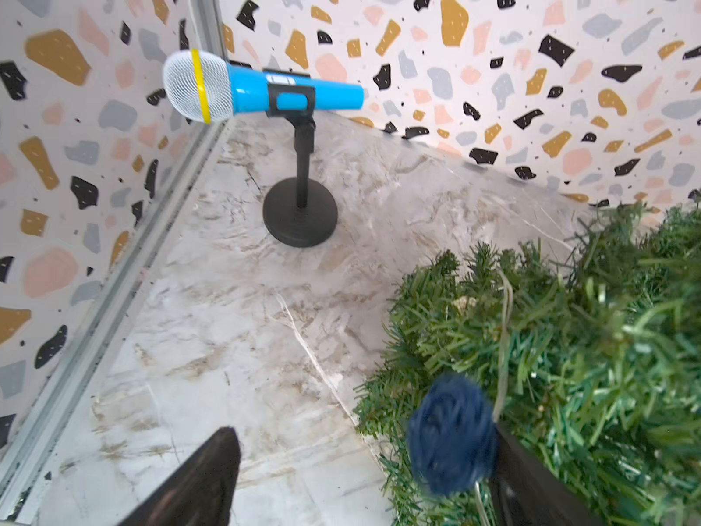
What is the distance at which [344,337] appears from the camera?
1.320 ft

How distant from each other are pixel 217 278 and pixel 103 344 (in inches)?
5.51

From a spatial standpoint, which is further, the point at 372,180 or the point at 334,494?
the point at 372,180

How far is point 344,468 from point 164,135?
536 millimetres

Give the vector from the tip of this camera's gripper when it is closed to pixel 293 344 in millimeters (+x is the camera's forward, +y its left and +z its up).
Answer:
(294, 78, -48)

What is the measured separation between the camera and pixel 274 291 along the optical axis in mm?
412

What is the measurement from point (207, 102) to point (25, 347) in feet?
1.10

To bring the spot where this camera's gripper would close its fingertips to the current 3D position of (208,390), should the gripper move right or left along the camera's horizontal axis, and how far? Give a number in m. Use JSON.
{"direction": "left", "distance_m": 0.171}

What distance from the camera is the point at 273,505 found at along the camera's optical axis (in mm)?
316

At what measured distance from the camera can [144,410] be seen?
1.088ft

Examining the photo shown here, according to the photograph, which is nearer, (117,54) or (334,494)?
(334,494)

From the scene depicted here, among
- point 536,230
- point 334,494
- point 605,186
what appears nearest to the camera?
point 334,494

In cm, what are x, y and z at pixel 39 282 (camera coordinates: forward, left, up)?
(34.6, 34.9, -2.0)

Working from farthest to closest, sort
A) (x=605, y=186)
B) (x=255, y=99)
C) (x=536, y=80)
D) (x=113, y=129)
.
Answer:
(x=605, y=186), (x=536, y=80), (x=113, y=129), (x=255, y=99)

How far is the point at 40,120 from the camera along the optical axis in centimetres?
31.5

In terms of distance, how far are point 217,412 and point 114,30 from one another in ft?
1.46

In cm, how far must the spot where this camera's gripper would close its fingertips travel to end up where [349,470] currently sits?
30.4

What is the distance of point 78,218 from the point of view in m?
0.38

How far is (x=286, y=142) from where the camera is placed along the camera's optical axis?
524mm

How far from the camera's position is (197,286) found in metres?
0.40

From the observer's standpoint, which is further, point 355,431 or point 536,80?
point 536,80

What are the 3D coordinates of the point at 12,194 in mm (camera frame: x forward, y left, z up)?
(303, 328, 62)

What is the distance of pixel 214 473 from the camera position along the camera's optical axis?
0.08 meters

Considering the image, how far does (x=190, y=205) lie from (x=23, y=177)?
6.38 inches

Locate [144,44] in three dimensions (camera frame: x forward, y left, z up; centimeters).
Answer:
(42.4, 28.0, 27.8)

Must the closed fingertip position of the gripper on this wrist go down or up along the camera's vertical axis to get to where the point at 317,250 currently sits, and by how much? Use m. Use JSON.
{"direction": "up", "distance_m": 0.069}

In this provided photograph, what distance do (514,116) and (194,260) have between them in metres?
0.57
